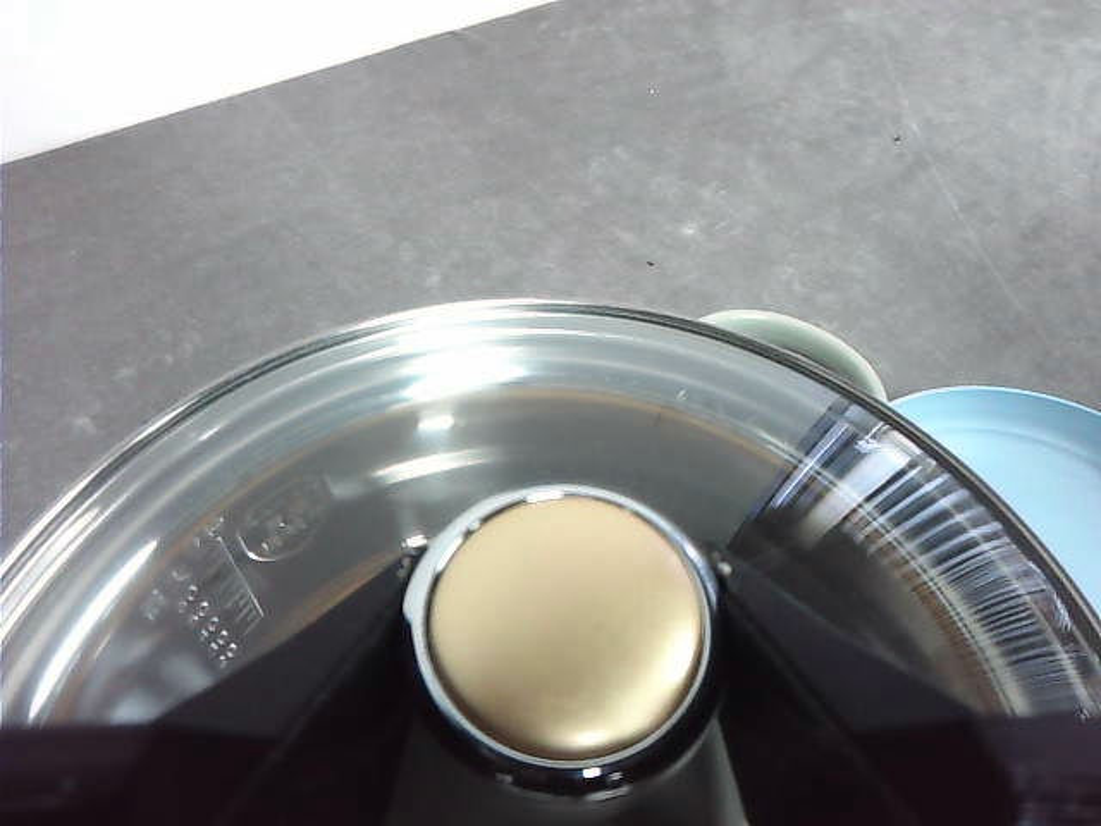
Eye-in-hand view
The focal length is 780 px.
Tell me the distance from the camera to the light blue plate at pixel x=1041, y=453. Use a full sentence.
The estimated depth of the light blue plate at pixel x=1041, y=453 from the camera is 36.4 cm.

